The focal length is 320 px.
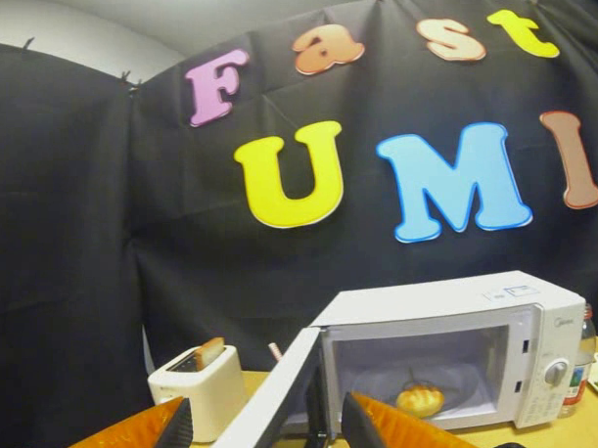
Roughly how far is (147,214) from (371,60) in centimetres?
91.6

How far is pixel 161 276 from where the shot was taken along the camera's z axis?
37.51 inches

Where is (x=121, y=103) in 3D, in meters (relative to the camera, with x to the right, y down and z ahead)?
(-0.674, -0.590, 1.060)

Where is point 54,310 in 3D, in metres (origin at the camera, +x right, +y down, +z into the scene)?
(-0.662, 0.242, 0.654)

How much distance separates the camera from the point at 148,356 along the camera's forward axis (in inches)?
36.46

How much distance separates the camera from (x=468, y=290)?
489mm

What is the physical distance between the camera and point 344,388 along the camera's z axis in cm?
42.4

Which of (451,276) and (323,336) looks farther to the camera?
(451,276)

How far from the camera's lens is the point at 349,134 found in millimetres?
846

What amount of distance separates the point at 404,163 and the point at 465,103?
0.927ft

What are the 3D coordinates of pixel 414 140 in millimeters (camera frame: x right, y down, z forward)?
(299, -256, 772)

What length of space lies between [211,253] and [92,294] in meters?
0.397

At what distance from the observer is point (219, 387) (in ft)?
1.582

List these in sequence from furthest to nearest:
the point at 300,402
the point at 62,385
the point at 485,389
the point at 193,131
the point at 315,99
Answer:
the point at 193,131
the point at 315,99
the point at 62,385
the point at 485,389
the point at 300,402

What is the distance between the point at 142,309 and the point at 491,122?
1.243 metres

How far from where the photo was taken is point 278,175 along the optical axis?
90.1cm

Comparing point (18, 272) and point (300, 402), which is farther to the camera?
point (18, 272)

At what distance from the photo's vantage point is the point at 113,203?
3.084 feet

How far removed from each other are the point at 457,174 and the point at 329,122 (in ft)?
1.249

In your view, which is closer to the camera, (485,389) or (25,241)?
(485,389)

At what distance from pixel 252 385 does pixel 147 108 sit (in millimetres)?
1191

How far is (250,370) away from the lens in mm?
842

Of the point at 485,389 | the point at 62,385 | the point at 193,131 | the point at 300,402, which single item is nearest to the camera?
the point at 300,402
